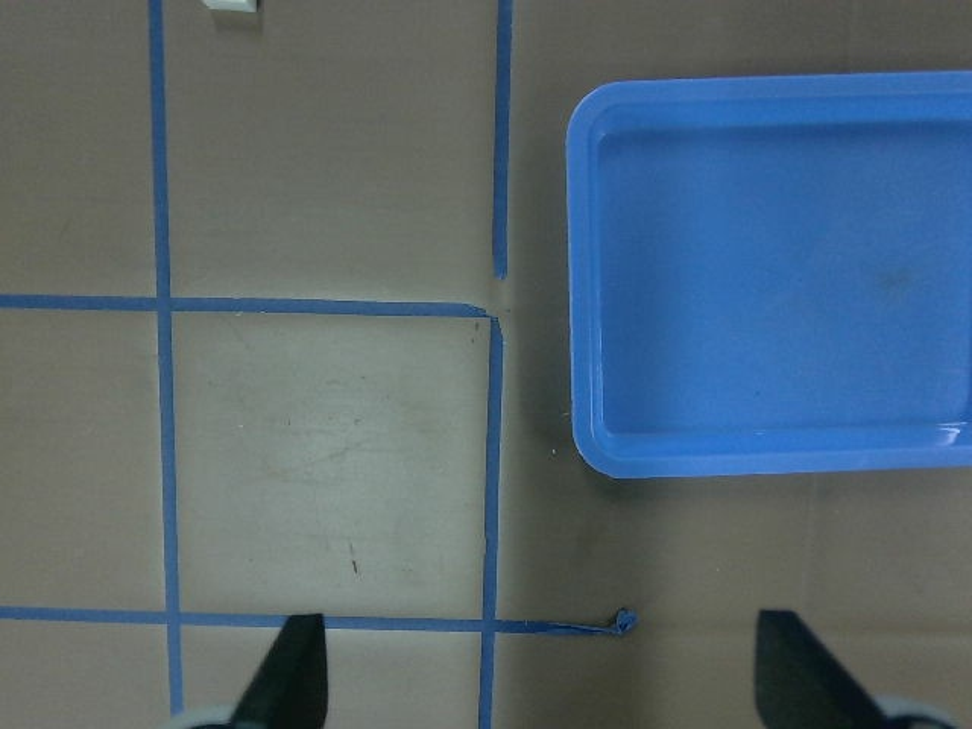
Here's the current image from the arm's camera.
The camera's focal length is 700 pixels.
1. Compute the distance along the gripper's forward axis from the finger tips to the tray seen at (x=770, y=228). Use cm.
Roughly 35.6 centimeters.
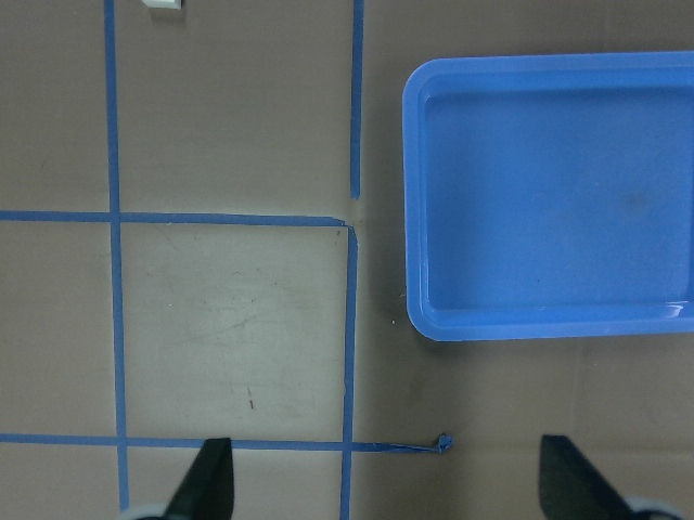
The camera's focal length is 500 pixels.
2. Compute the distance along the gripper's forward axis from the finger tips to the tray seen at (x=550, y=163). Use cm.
Roughly 35.7 centimeters.
